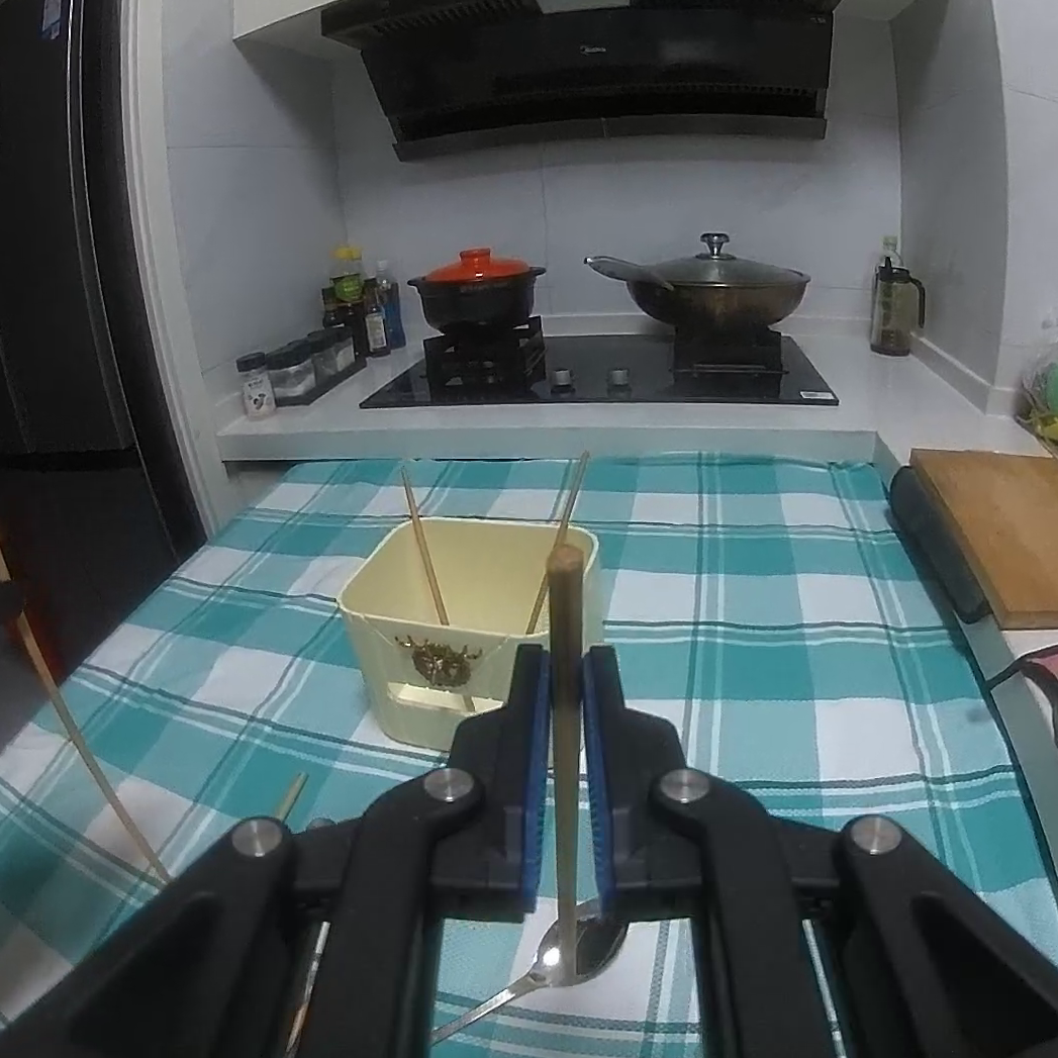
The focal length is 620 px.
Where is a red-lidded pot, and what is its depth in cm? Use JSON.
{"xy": [477, 289], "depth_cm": 100.0}
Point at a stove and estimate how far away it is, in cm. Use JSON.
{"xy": [603, 380], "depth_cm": 99.2}
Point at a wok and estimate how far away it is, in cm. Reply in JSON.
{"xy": [704, 294], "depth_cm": 88.5}
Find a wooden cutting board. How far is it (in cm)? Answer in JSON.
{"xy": [1038, 542], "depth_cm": 44.0}
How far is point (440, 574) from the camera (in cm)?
49.2
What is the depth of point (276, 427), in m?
0.94
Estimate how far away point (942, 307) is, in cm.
93.5
